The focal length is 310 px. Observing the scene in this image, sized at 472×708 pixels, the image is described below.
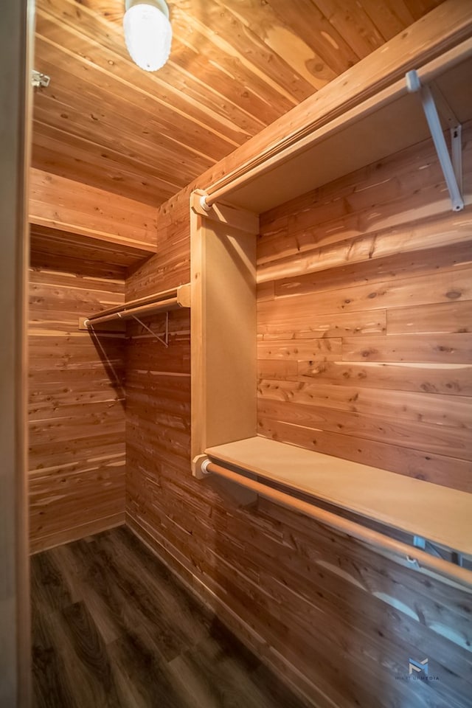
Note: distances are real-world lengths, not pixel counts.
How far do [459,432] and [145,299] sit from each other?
1.42 m

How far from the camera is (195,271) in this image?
51.3 inches

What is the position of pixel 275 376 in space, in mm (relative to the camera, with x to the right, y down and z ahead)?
(184, 105, 1435)

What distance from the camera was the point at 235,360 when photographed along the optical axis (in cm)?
143

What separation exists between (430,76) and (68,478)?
9.46 ft

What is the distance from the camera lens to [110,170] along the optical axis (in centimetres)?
172

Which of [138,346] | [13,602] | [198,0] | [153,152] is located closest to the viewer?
[13,602]

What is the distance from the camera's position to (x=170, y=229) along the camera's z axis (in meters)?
2.04

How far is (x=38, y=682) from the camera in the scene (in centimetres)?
137

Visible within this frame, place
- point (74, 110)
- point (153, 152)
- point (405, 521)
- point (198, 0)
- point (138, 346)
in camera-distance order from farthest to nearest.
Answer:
1. point (138, 346)
2. point (153, 152)
3. point (74, 110)
4. point (198, 0)
5. point (405, 521)

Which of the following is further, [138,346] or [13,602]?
[138,346]

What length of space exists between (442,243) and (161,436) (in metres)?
1.93

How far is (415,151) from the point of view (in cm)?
101

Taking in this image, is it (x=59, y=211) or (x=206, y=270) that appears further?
(x=59, y=211)

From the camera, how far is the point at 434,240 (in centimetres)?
96

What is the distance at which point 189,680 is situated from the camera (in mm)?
1369

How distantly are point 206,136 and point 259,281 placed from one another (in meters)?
0.71

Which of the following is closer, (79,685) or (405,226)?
(405,226)

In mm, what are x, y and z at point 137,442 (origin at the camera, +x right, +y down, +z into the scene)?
(-792, 709, 2471)

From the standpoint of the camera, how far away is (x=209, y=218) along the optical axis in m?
1.32

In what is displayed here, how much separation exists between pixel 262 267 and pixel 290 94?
67cm

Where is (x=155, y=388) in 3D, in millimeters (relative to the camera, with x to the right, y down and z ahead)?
(-585, 251, 2244)

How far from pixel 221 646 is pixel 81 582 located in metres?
0.99
